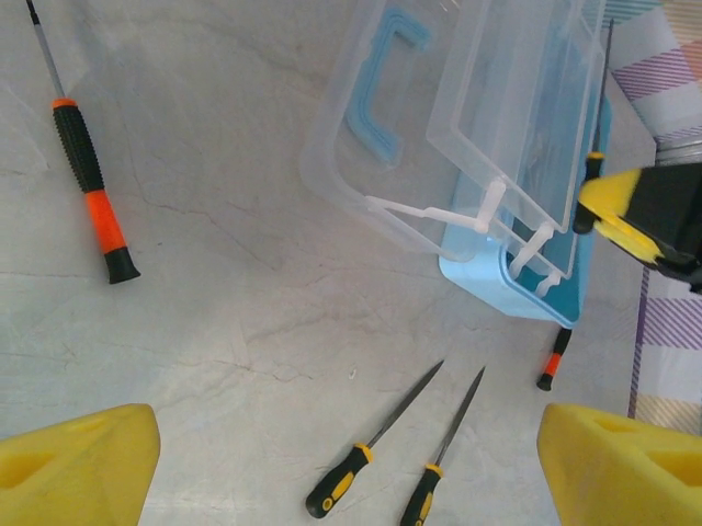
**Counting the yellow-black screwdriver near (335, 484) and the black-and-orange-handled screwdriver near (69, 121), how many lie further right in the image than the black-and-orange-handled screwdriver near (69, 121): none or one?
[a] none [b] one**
b

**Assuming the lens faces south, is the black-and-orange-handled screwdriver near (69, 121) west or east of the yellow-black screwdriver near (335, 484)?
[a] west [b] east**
b

